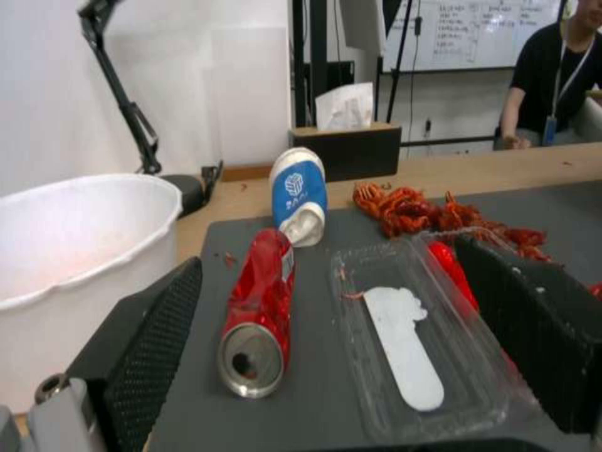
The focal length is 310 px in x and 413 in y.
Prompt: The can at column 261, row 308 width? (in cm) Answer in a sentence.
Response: To fit around the can at column 261, row 308, the fingers should spread 5.5 centimeters.

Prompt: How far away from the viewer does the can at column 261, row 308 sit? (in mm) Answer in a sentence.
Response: The can at column 261, row 308 appears at a camera distance of 248 millimeters.

